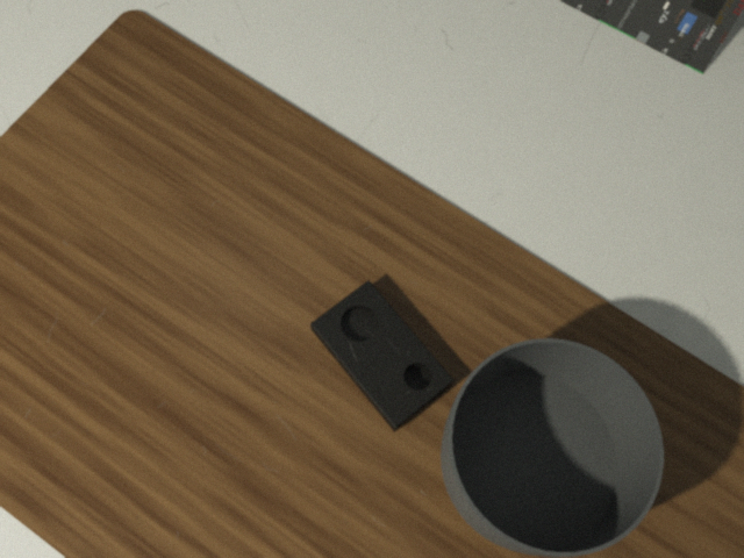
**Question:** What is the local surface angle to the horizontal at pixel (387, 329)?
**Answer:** 0 degrees

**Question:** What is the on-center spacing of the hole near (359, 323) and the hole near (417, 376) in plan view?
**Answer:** 1.4 in

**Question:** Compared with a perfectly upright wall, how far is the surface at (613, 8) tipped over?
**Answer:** 66 degrees

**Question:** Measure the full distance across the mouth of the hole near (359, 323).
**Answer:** 0.7 in

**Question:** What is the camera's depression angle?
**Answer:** 70 degrees

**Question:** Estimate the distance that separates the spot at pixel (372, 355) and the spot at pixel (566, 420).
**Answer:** 3.6 in

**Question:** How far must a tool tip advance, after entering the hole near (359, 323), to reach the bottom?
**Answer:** 0.2 in

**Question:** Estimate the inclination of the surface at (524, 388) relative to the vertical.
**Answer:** 90 degrees

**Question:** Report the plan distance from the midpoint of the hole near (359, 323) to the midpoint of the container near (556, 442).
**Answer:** 3.8 in

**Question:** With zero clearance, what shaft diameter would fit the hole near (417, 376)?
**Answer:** 0.5 in

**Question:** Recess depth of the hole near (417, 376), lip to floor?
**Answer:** 0.3 in

